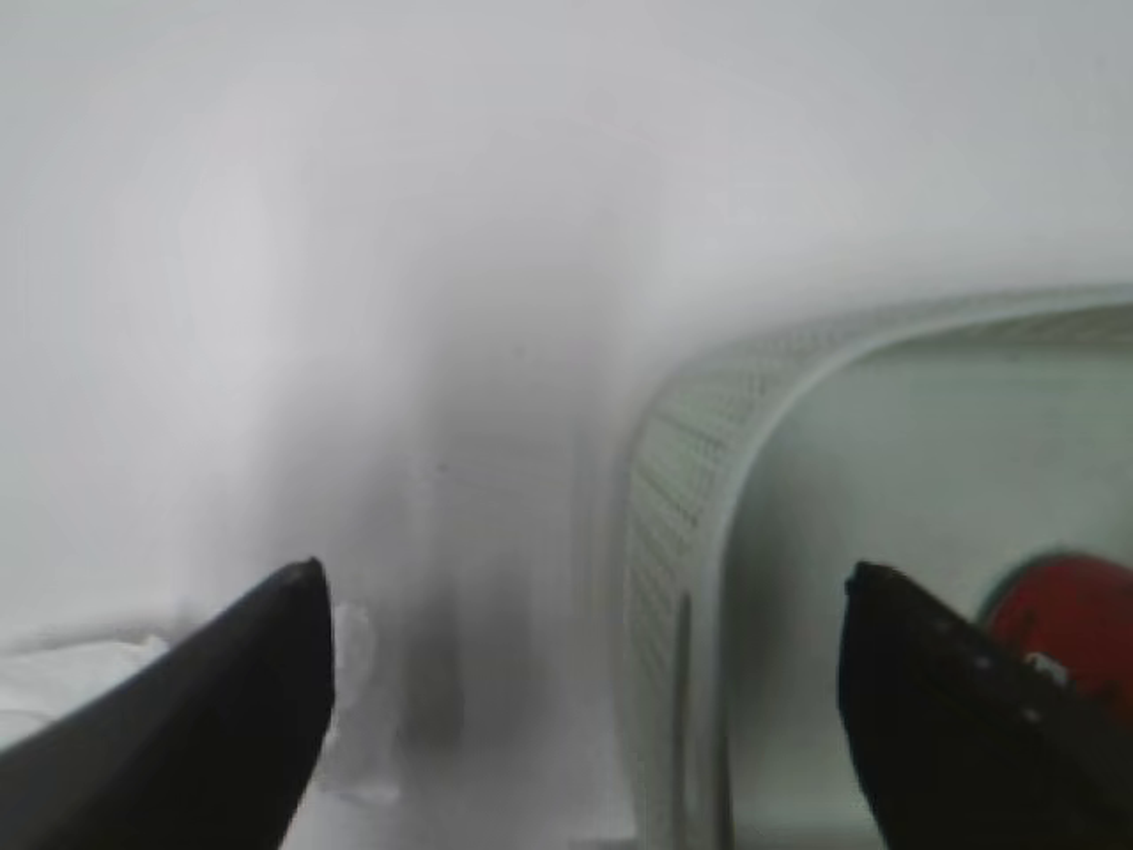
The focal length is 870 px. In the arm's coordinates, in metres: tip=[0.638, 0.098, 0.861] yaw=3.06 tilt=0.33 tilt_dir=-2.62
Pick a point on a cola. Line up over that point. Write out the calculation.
Cola: at (1063, 611)
Spot straight below the gripper: (481, 474)
Error right in the image ~ 0.134 m
Error up in the image ~ -0.032 m
Image right, in the arm's axes = (cos(yaw), sin(yaw)) = (cos(3.06), sin(3.06)) = (-0.997, 0.082)
Image up, in the arm's axes = (-sin(yaw), cos(yaw)) = (-0.082, -0.997)
Move = error right * image right + error up * image up = 0.134 * (-0.997, 0.082) + (-0.032) * (-0.082, -0.997) = (-0.131, 0.043) m
Goal = tip + move = (0.638, 0.098) + (-0.131, 0.043) = (0.507, 0.141) m
Length of the move = sqrt((-0.131)**2 + 0.043**2) = 0.138 m
Already lined up (within 0.02 m)? 0.138 >= 0.02, so no
